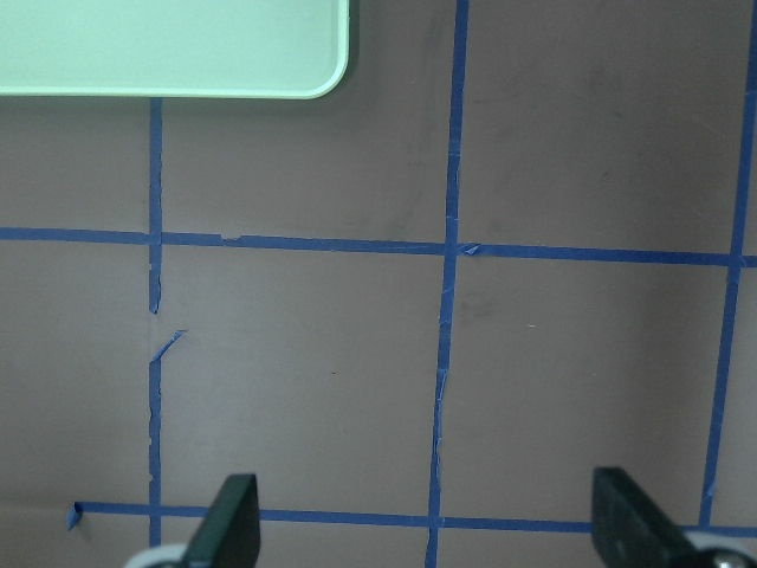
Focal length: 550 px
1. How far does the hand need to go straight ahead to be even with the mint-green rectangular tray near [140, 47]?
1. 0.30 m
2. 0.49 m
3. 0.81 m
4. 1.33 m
1.
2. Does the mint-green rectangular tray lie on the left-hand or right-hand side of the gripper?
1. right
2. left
2.
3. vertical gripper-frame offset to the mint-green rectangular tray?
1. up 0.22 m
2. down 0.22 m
1.
